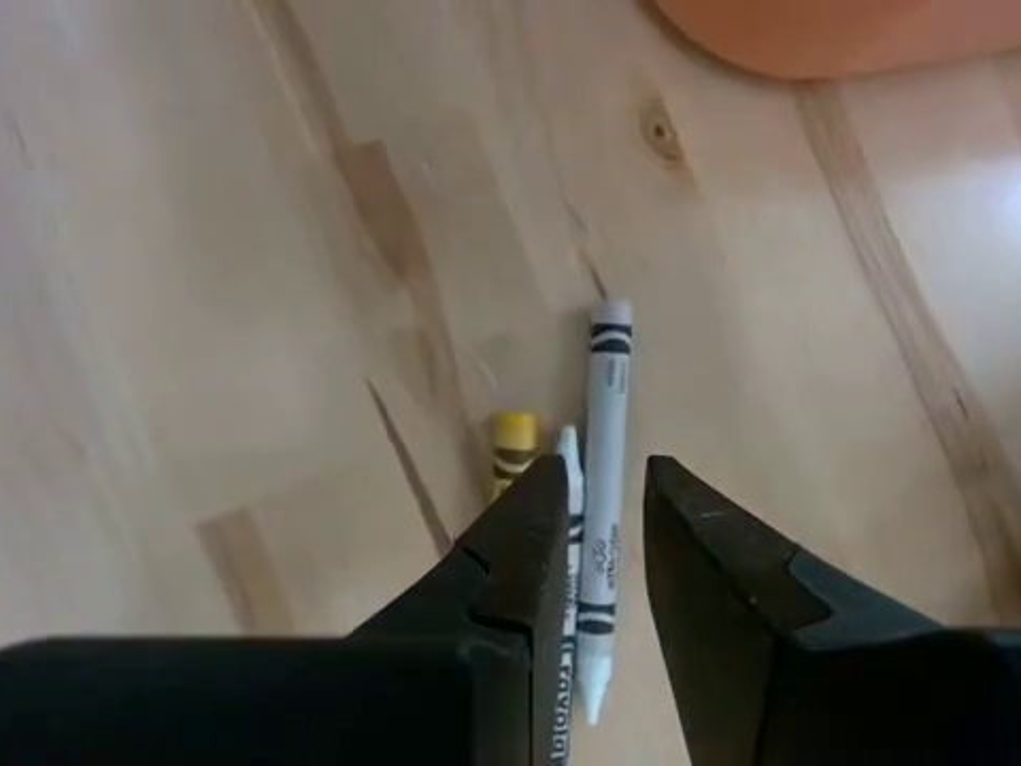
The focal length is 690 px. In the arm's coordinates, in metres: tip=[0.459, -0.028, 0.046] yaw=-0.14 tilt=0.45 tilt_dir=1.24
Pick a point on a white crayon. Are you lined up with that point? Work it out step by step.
White crayon: pixel (611, 320)
Going straight down, the gripper lands at: (586, 482)
Gap right in the image ≈ 0.005 m
Gap up in the image ≈ 0.035 m
Image right, in the arm's axes = (cos(yaw), sin(yaw)) = (cos(-0.14), sin(-0.14)) = (0.990, -0.140)
Image up, in the arm's axes = (-sin(yaw), cos(yaw)) = (0.140, 0.990)
Move = gap right × image right + gap up × image up = 0.005 × (0.990, -0.140) + 0.035 × (0.140, 0.990) = (0.010, 0.034) m
Goal = tip + move = (0.459, -0.028) + (0.010, 0.034) = (0.469, 0.006) m
Distance to move = √(0.010² + 0.034²) = 0.035 m
Lined up (within 0.02 m)? 0.035 ≥ 0.02, so no
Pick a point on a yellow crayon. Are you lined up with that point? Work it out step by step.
Yellow crayon: pixel (517, 424)
Going straight down, the gripper lands at: (586, 482)
Gap right in the image ≈ -0.015 m
Gap up in the image ≈ 0.012 m
Image right, in the arm's axes = (cos(yaw), sin(yaw)) = (cos(-0.14), sin(-0.14)) = (0.990, -0.140)
Image up, in the arm's axes = (-sin(yaw), cos(yaw)) = (0.140, 0.990)
Move = gap right × image right + gap up × image up = -0.015 × (0.990, -0.140) + 0.012 × (0.140, 0.990) = (-0.013, 0.014) m
Goal = tip + move = (0.459, -0.028) + (-0.013, 0.014) = (0.446, -0.014) m
Distance to move = √((-0.013)² + 0.014²) = 0.019 m
Lined up (within 0.02 m)? 0.019 < 0.02, so yes
